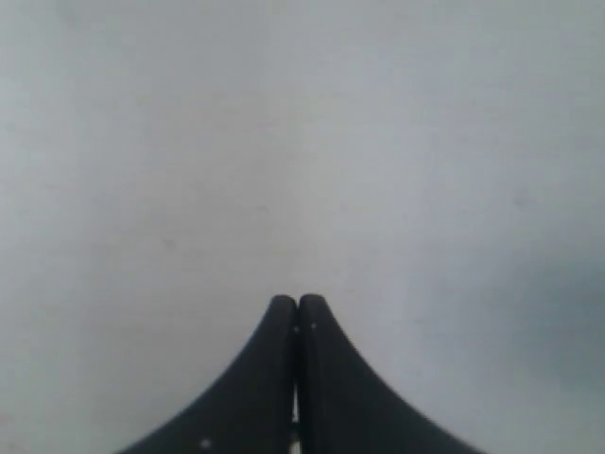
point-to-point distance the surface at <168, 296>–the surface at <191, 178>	5 cm.
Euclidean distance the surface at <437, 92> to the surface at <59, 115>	16 cm.
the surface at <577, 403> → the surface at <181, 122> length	21 cm.
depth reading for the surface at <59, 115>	20 cm.
